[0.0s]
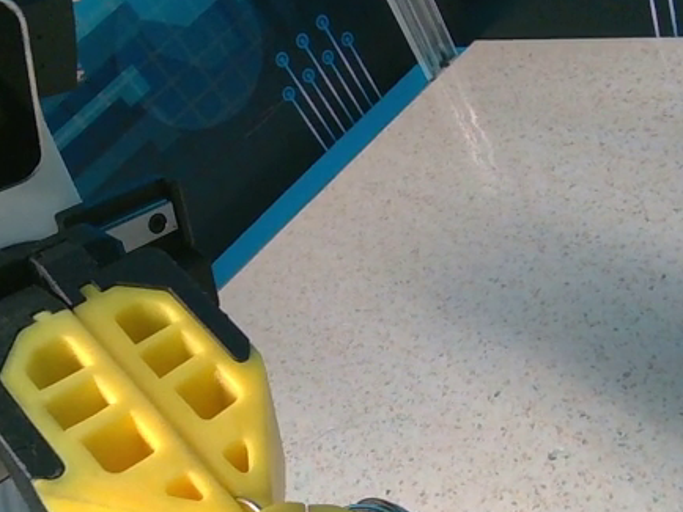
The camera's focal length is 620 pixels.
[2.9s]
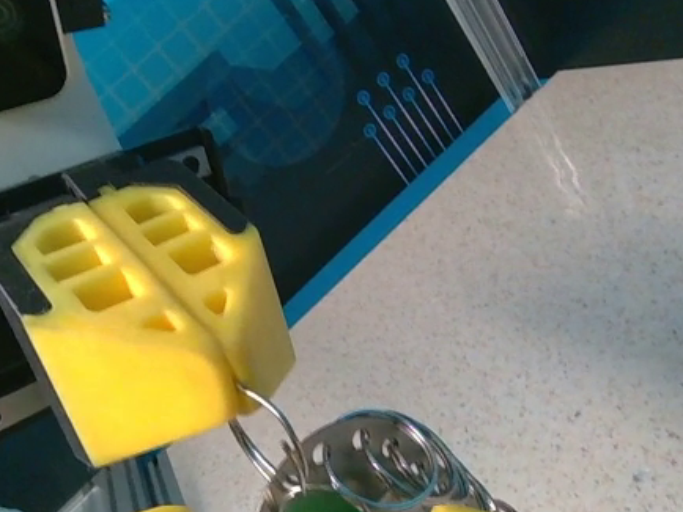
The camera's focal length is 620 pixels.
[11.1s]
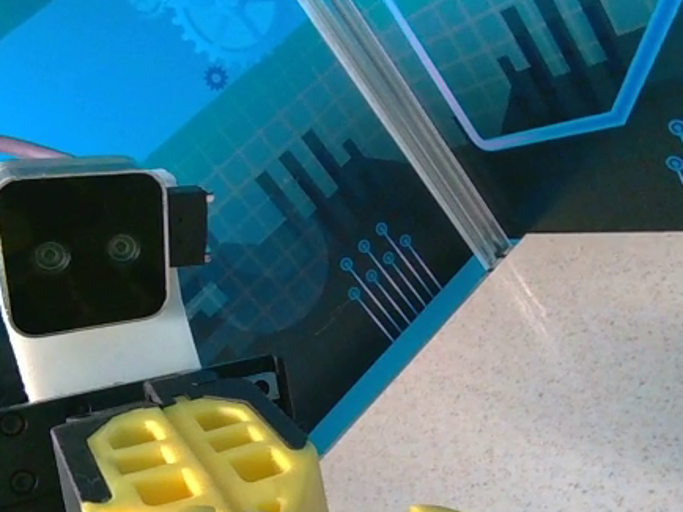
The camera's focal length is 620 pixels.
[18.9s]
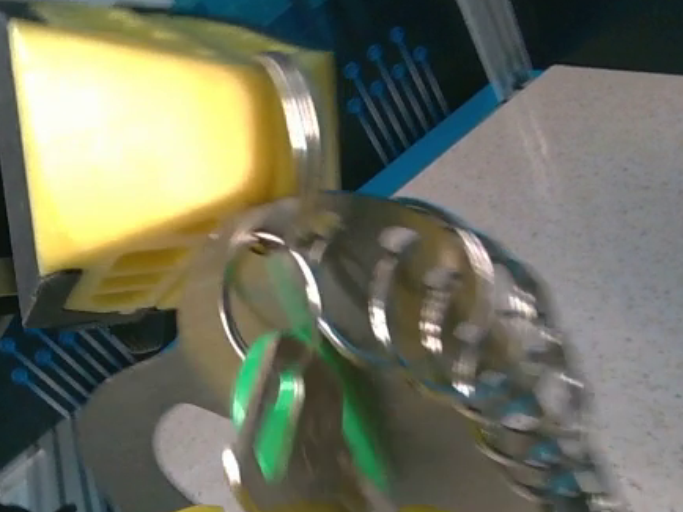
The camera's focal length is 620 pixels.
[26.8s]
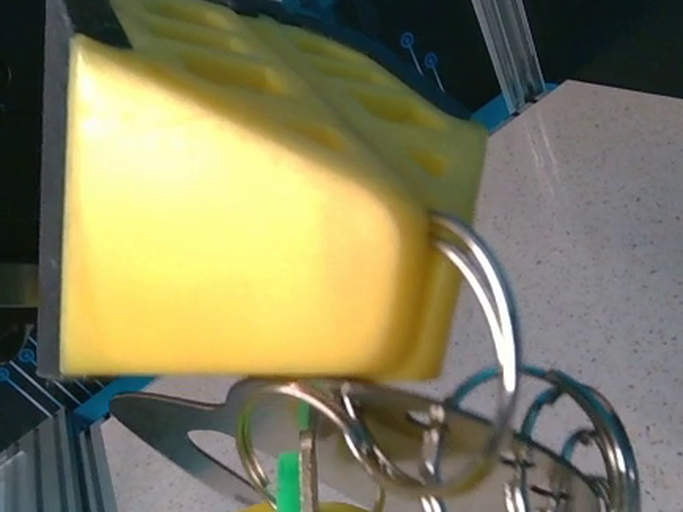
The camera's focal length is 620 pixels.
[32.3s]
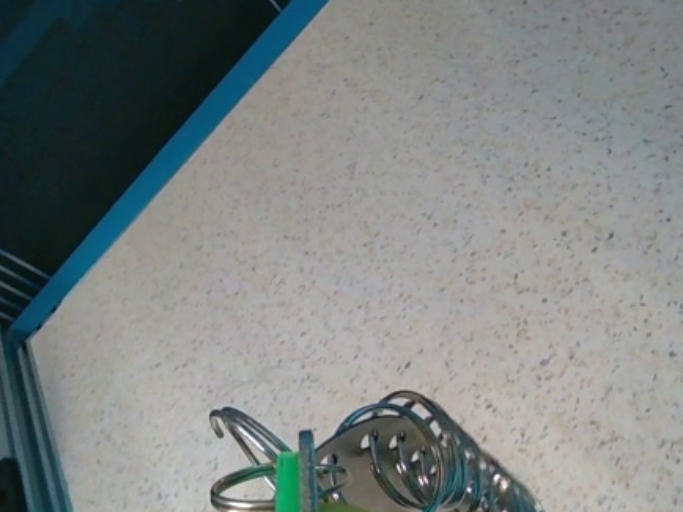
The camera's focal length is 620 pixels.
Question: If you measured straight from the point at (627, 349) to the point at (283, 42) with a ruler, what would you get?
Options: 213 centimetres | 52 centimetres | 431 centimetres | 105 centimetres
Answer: 52 centimetres

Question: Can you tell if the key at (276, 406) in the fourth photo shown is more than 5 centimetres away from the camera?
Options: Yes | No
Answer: Yes

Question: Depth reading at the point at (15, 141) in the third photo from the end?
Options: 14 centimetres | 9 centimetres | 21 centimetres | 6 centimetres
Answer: 9 centimetres

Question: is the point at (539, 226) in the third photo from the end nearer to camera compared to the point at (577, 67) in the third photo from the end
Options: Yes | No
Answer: Yes

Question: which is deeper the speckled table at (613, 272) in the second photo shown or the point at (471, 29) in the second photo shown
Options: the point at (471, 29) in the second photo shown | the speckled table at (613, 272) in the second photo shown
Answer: the point at (471, 29) in the second photo shown

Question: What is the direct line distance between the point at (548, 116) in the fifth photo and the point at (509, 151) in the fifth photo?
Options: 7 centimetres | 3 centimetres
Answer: 7 centimetres

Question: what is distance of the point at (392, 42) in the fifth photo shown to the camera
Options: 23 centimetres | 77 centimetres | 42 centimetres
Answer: 77 centimetres

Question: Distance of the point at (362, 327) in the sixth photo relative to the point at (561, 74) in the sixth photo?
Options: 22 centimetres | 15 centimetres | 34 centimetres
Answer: 22 centimetres

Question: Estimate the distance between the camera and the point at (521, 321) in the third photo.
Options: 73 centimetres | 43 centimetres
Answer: 73 centimetres

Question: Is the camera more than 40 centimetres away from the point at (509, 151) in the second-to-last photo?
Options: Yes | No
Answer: Yes

